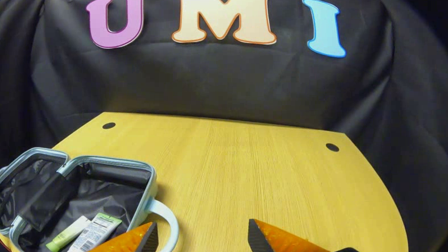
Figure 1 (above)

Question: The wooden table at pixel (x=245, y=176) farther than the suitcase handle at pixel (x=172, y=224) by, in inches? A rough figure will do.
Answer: Roughly 8 inches.

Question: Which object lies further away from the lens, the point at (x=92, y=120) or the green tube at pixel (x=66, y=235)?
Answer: The point at (x=92, y=120), by depth.

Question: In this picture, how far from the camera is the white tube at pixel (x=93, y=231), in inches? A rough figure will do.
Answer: Roughly 8 inches.

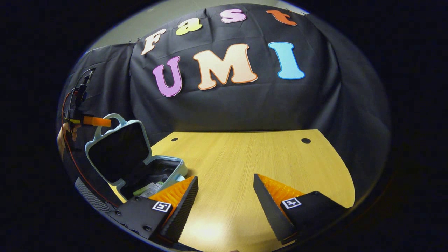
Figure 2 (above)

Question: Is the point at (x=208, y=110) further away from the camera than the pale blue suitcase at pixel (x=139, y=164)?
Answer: yep

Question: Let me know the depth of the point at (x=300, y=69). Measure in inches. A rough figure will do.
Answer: It's about 18 inches away.

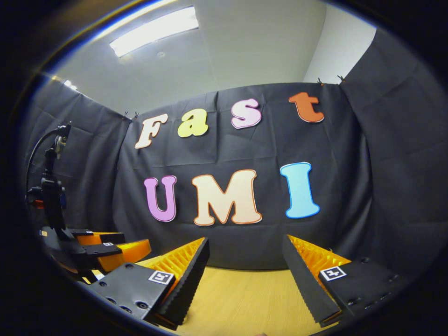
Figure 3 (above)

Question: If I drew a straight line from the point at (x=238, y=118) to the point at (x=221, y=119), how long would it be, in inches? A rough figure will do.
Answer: Roughly 5 inches in a straight line.

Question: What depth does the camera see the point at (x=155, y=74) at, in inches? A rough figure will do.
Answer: It's roughly 66 inches from the lens.

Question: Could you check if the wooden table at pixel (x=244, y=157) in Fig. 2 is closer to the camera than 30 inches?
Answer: yep

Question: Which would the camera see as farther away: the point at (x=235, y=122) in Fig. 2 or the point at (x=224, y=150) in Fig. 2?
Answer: The point at (x=235, y=122) in Fig. 2, I'd say.

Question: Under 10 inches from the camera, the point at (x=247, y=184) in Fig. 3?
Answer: nope

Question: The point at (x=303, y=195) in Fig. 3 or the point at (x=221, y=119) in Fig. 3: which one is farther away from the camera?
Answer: The point at (x=221, y=119) in Fig. 3, by depth.

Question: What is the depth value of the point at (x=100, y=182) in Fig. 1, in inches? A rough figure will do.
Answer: 13 inches.

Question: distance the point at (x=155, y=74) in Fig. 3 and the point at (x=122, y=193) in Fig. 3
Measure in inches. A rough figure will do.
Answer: My estimate is 78 inches.

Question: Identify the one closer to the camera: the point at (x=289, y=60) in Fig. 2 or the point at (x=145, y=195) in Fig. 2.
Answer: The nearer one is the point at (x=145, y=195) in Fig. 2.

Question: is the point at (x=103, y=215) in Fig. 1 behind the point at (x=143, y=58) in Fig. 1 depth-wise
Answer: nope

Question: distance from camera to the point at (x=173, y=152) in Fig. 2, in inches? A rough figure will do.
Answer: Depth: 24 inches.

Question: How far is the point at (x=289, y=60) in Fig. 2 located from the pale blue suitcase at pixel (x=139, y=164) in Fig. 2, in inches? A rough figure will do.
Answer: I'd say 40 inches.

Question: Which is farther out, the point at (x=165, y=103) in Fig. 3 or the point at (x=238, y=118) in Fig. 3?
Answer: The point at (x=165, y=103) in Fig. 3 is farther.

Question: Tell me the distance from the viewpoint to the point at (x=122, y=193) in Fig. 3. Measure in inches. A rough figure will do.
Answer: The point at (x=122, y=193) in Fig. 3 sits about 36 inches away.

